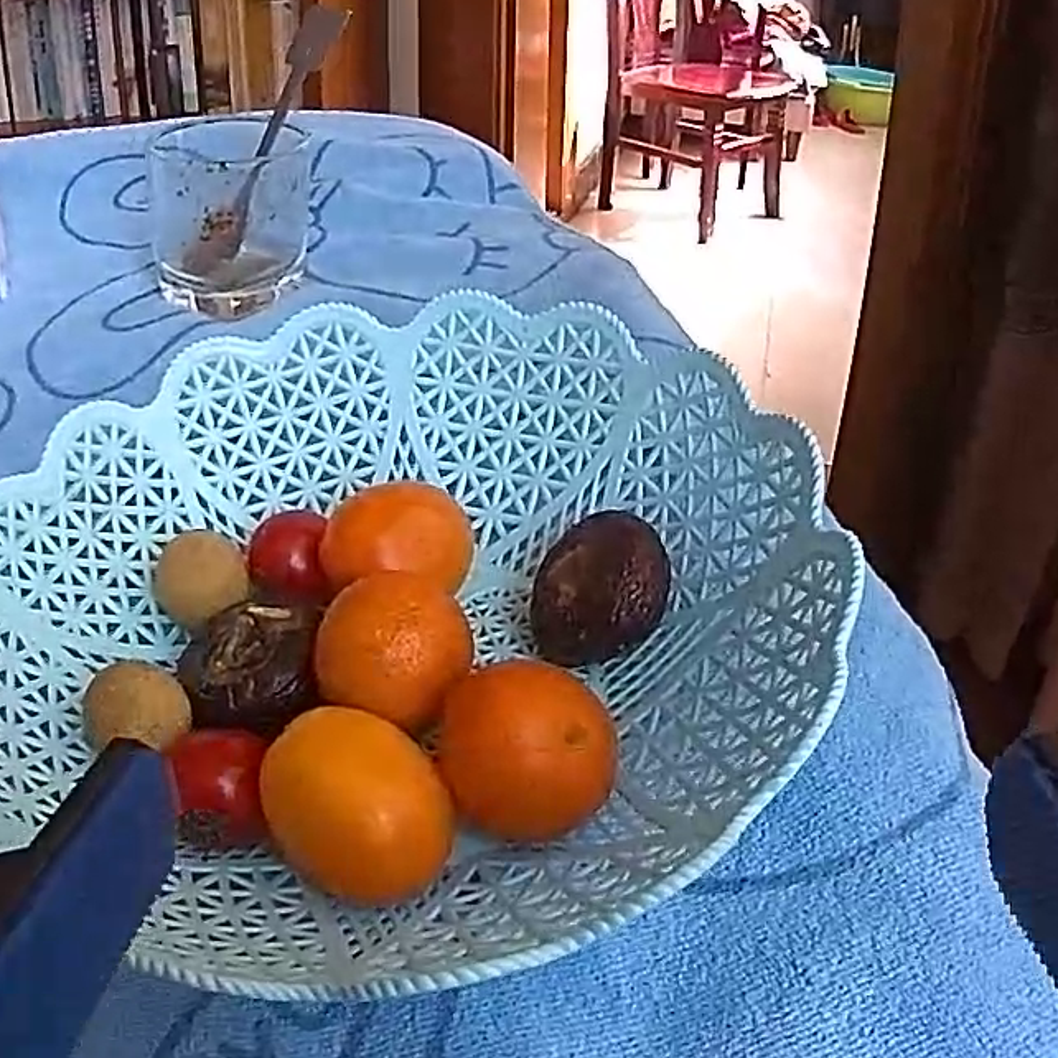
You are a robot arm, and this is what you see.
Answer down or up: on screen, which way is the pale turquoise lattice basket at (543, 422) from the dark brown fruit at (597, 602)?
Up.

When the dark brown fruit at (597, 602) is moved to the red tomato at (213, 765), does it go right or left in the photo?
Left.

Judging by depth from the camera, is the red tomato at (213, 765) farther or closer than the pale turquoise lattice basket at (543, 422)?
Closer.

